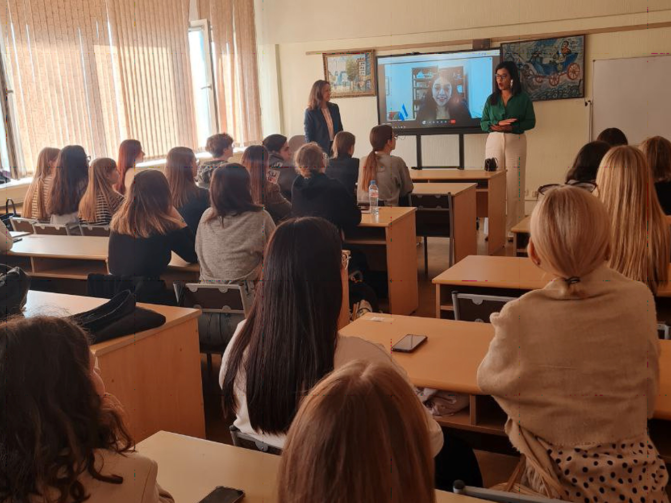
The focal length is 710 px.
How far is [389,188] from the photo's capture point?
5.19m

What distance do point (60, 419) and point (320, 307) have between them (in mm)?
590

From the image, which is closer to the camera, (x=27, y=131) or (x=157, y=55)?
(x=27, y=131)

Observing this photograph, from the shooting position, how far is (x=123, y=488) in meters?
1.22

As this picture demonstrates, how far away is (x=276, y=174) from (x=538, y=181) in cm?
393

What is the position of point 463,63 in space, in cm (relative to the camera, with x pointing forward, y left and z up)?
(785, -141, 207)

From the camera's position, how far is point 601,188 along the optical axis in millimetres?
2587

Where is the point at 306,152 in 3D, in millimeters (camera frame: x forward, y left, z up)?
(4143, 168, 580)

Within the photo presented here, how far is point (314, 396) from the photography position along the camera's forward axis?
32.1 inches

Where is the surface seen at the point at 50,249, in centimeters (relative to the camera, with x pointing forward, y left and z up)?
(401, 162, 1)

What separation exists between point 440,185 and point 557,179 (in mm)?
2846

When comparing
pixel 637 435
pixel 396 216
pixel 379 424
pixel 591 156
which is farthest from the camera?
pixel 396 216

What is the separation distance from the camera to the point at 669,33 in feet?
23.3

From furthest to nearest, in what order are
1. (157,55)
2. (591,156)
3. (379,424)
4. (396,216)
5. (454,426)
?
(157,55), (396,216), (591,156), (454,426), (379,424)

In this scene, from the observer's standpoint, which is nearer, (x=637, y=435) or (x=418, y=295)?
(x=637, y=435)

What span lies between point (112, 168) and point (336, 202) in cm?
151

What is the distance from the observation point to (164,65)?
7.57 m

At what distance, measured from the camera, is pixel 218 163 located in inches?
212

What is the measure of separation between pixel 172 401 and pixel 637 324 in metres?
1.81

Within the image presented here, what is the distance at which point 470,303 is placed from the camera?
8.59 feet

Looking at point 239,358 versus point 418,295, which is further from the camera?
point 418,295

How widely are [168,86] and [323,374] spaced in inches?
263

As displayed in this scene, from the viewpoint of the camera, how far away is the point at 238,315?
10.5 feet
